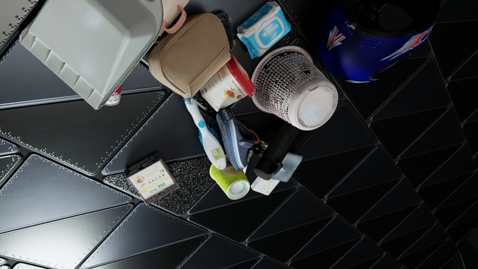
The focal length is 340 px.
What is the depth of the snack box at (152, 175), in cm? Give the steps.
Edges: (140, 161), (161, 198)
Actual size parallel to the image plane ≈ 12.9 cm
Apparent size = √((161 − 140)² + (198 − 161)²) = 43 px
Distance = focal length × actual size ÷ apparent size = 340 × 12.9 ÷ 43 = 102.0 cm
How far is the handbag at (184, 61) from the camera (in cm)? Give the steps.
Edges: (219, 19), (158, 81)
Actual size parallel to the image plane ≈ 21.1 cm
Apparent size = √((219 − 158)² + (81 − 19)²) = 87 px
Distance = focal length × actual size ÷ apparent size = 340 × 21.1 ÷ 87 = 82.5 cm
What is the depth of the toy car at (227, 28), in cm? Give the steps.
Edges: (219, 12), (234, 48)
Actual size parallel to the image plane ≈ 10.1 cm
Apparent size = √((234 − 219)² + (48 − 12)²) = 39 px
Distance = focal length × actual size ÷ apparent size = 340 × 10.1 ÷ 39 = 88.1 cm
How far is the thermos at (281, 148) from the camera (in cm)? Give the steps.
Edges: (298, 128), (265, 180)
Actual size parallel to the image plane ≈ 19.4 cm
Apparent size = √((298 − 265)² + (180 − 128)²) = 62 px
Distance = focal length × actual size ÷ apparent size = 340 × 19.4 ÷ 62 = 106.4 cm
